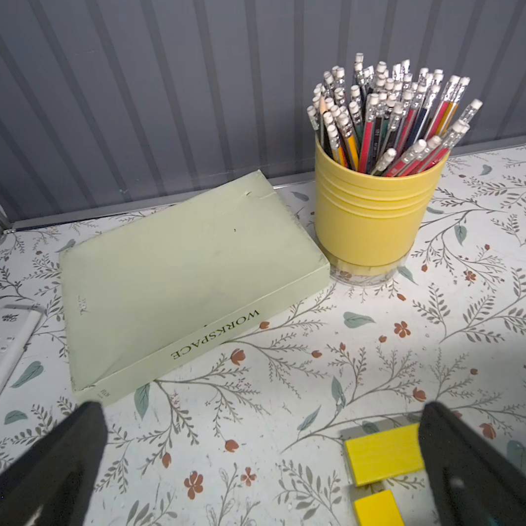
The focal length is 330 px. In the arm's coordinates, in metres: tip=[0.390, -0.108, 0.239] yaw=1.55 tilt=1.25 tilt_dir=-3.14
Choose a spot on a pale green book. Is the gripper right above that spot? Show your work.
Pale green book: pixel (186, 283)
Going straight down, the gripper lands at: (280, 518)
Error right in the image ≈ -0.091 m
Error up in the image ≈ 0.179 m
Image right, in the arm's axes = (cos(yaw), sin(yaw)) = (cos(1.55), sin(1.55)) = (0.021, 1.000)
Image up, in the arm's axes = (-sin(yaw), cos(yaw)) = (-1.000, 0.021)
Move = error right * image right + error up * image up = -0.091 * (0.021, 1.000) + 0.179 * (-1.000, 0.021) = (-0.181, -0.087) m
New position = tip + move = (0.390, -0.108) + (-0.181, -0.087) = (0.209, -0.195) m
Distance to move = sqrt((-0.181)^2 + (-0.087)^2) = 0.201 m
Lined up (within 0.02 m)? 0.201 >= 0.02, so no
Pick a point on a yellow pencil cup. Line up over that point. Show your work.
Yellow pencil cup: pixel (371, 220)
Going straight down, the gripper lands at: (280, 518)
Error right in the image ≈ 0.092 m
Error up in the image ≈ 0.182 m
Image right, in the arm's axes = (cos(yaw), sin(yaw)) = (cos(1.55), sin(1.55)) = (0.021, 1.000)
Image up, in the arm's axes = (-sin(yaw), cos(yaw)) = (-1.000, 0.021)
Move = error right * image right + error up * image up = 0.092 * (0.021, 1.000) + 0.182 * (-1.000, 0.021) = (-0.180, 0.096) m
New position = tip + move = (0.390, -0.108) + (-0.180, 0.096) = (0.210, -0.012) m
Distance to move = sqrt((-0.180)^2 + 0.096^2) = 0.204 m
Lined up before moving (within 0.02 m)? 0.204 >= 0.02, so no
